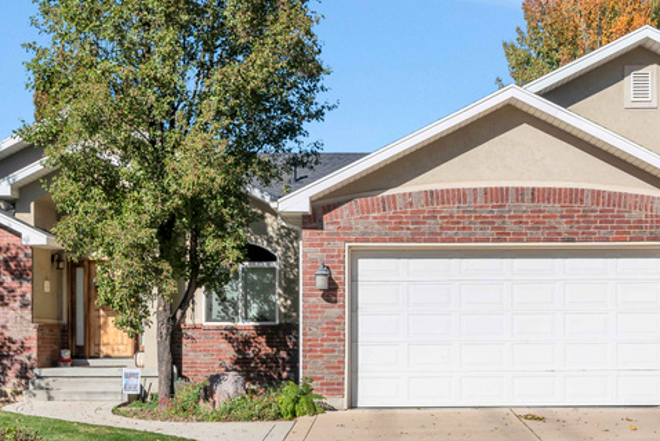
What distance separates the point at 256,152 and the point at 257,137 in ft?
0.77

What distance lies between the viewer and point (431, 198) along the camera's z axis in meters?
13.7

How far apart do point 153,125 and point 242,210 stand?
5.79 feet

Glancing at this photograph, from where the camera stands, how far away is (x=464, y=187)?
13.7 meters

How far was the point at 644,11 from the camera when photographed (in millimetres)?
30207

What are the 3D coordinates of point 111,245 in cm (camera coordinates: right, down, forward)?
(-310, 36, 1402)

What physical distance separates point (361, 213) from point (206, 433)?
12.4 ft

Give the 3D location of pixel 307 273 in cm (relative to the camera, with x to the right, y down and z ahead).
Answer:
(-32, 75, 1383)

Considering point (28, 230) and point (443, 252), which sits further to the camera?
point (28, 230)

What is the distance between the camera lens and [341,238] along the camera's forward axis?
1381 cm

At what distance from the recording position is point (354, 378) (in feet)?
45.4

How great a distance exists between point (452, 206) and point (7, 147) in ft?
29.7

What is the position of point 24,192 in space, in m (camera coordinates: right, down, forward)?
(-5.46, -0.48, 17.78)

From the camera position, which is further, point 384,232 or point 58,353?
point 58,353

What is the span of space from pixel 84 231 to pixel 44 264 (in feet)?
12.6

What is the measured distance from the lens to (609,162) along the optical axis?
1371cm

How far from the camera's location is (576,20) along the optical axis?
100ft

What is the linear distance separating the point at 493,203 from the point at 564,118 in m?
1.55

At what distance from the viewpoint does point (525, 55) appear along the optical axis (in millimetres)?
31643

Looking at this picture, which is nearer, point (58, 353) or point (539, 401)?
point (539, 401)

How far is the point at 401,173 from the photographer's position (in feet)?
45.6
